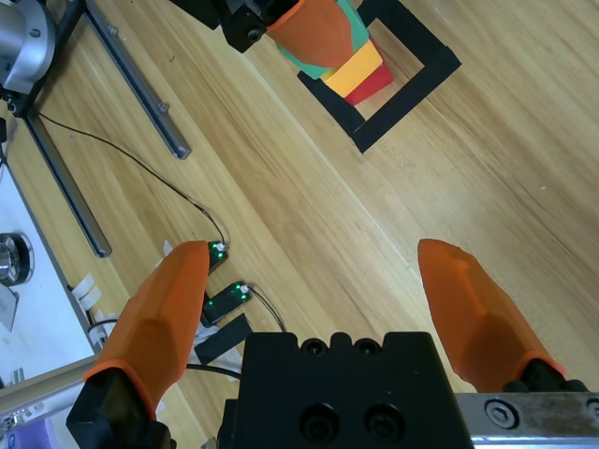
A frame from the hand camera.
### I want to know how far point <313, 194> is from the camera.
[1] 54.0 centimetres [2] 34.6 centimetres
[2] 34.6 centimetres

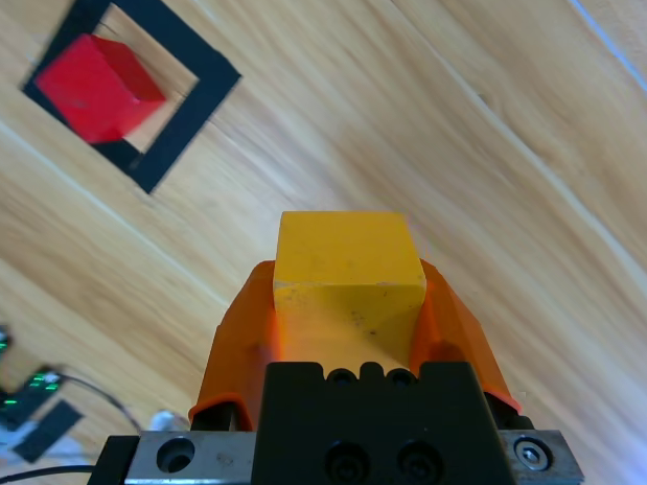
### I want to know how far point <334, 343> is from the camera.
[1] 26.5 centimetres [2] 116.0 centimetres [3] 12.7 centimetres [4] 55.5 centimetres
[3] 12.7 centimetres

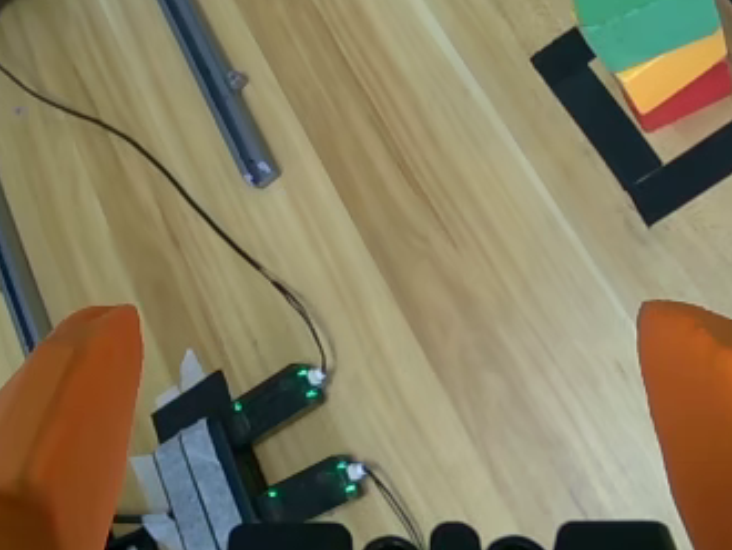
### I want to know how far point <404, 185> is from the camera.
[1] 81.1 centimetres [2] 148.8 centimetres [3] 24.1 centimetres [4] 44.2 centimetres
[4] 44.2 centimetres

